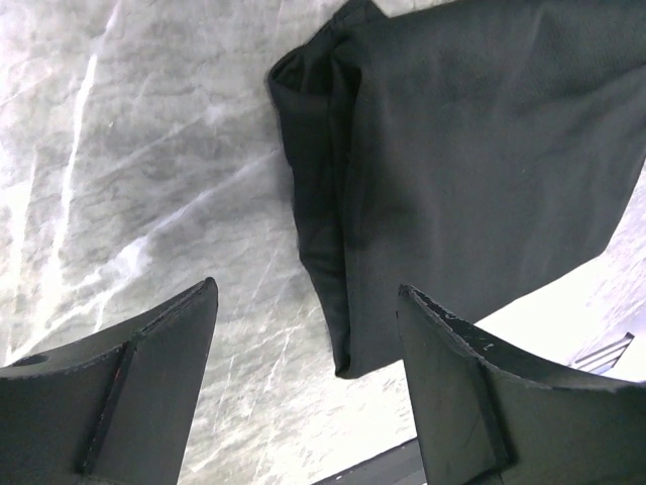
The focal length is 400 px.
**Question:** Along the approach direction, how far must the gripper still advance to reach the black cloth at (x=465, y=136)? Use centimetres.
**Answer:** Approximately 7.3 cm.

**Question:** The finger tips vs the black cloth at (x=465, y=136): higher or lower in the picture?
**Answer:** The finger tips are lower in the picture.

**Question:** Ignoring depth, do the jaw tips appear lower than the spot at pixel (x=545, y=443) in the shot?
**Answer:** No.

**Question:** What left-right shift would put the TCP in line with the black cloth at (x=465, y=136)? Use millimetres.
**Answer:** Just about 71 mm right.

